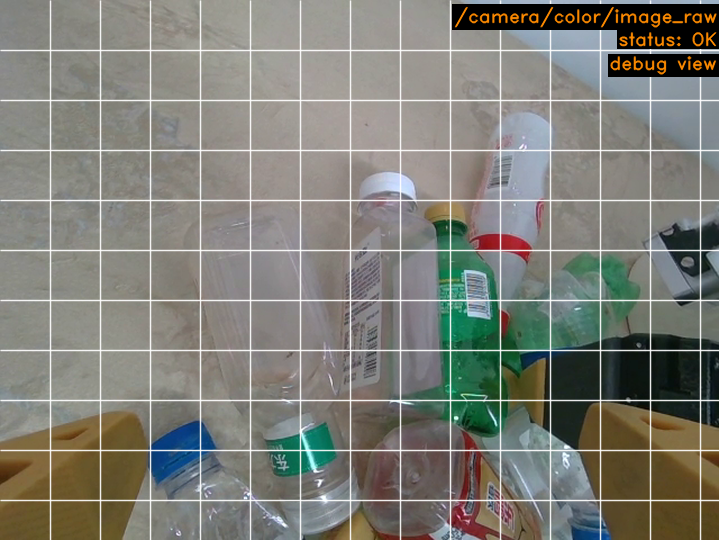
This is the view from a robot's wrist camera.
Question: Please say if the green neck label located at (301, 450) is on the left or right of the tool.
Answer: left

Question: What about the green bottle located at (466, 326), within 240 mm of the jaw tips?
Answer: Yep.

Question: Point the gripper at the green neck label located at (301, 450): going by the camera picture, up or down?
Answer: down

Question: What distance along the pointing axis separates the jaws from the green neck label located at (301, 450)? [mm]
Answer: 83

